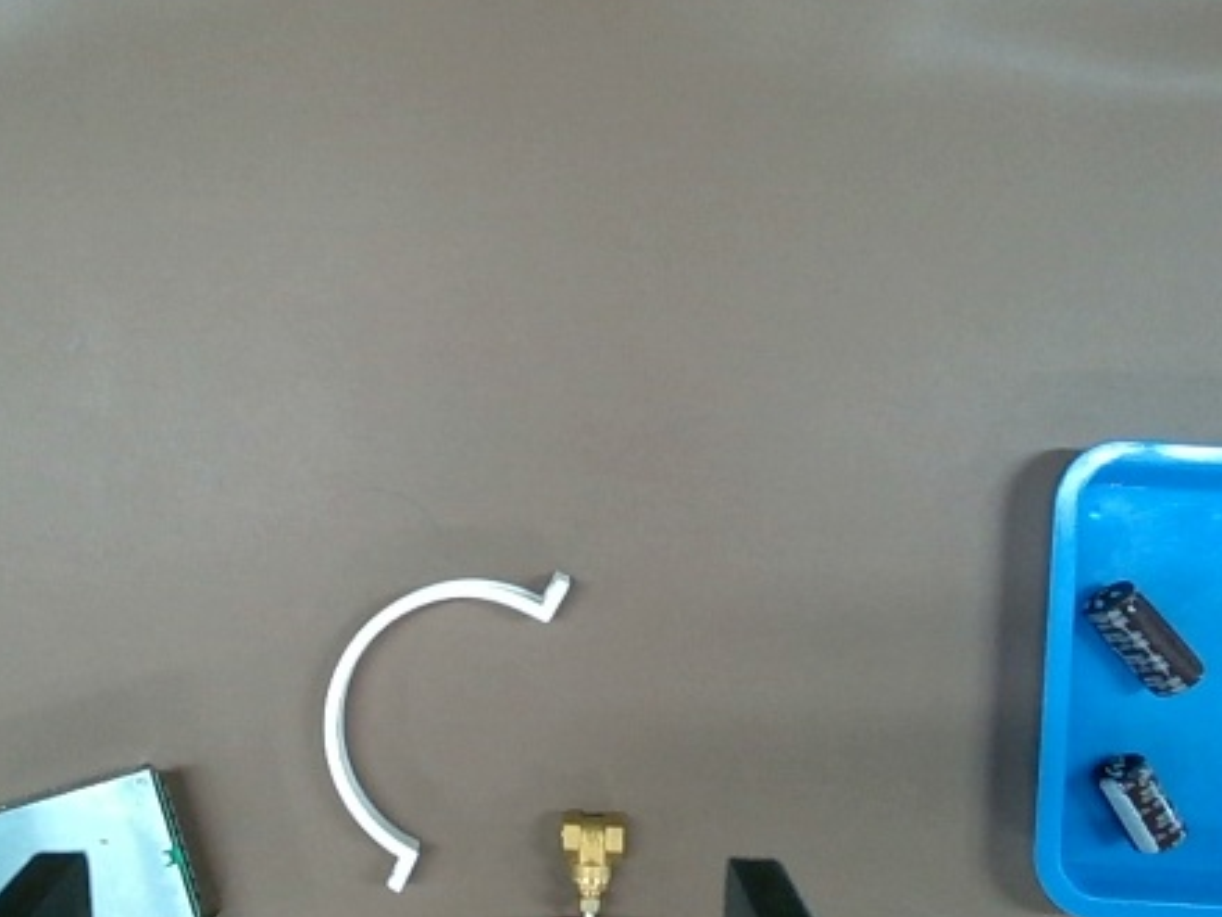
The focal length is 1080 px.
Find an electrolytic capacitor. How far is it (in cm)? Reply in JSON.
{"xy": [1117, 609], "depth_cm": 58.3}
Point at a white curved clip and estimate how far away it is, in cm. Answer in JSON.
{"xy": [537, 607], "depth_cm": 59.5}
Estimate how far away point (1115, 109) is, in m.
0.612
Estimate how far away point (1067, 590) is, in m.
0.579
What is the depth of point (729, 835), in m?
0.616
